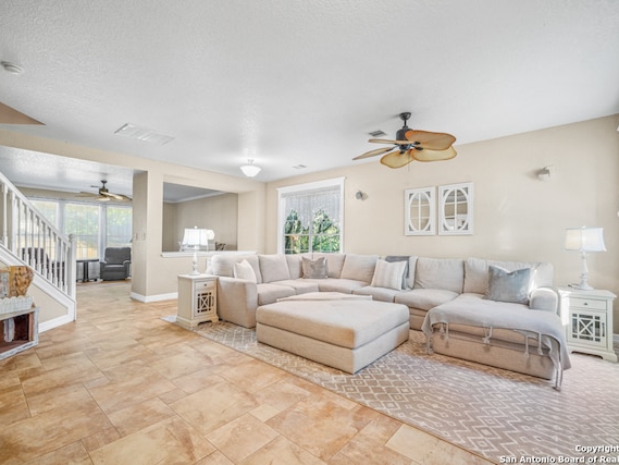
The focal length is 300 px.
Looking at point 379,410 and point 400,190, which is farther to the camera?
point 400,190

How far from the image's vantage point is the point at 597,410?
2169mm

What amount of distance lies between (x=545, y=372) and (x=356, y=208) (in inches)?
153

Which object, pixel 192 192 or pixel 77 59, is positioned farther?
pixel 192 192

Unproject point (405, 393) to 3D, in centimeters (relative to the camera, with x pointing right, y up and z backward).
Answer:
(73, -124, -233)

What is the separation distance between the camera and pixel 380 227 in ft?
18.4

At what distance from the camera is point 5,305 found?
2920 mm

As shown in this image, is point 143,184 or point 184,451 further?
point 143,184

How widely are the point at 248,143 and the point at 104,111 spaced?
6.12 feet

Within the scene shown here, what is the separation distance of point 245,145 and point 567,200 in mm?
4448

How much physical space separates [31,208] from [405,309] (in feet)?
16.3

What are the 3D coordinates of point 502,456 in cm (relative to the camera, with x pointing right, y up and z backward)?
(104, -122, -166)

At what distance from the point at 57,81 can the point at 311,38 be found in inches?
97.7

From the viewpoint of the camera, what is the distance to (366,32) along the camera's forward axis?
7.06 feet

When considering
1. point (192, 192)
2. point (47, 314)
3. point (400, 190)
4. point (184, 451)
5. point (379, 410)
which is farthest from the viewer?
point (192, 192)

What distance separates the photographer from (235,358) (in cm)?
294

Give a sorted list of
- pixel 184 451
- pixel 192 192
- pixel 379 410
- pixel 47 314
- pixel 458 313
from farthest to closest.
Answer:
pixel 192 192 > pixel 47 314 > pixel 458 313 > pixel 379 410 > pixel 184 451

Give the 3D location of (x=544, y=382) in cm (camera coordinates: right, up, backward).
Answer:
(197, -126, -259)

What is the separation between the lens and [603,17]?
2.05m

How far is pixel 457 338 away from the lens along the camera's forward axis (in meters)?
3.06

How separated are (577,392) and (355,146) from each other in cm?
379

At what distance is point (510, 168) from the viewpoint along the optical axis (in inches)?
168

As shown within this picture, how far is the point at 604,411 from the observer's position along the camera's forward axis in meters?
2.15
